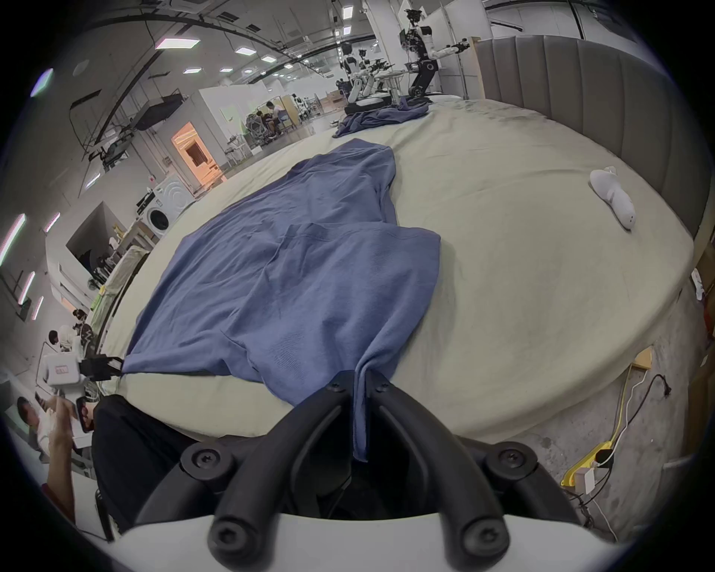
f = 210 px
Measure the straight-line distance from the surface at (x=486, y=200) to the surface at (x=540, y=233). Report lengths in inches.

3.0 in

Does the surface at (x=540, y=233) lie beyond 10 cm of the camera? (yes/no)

yes

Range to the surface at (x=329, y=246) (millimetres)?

213 mm

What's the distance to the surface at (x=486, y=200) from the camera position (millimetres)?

207 mm

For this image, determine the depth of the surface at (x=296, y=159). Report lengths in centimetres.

57.6 cm

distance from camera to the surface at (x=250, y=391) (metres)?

0.159 m

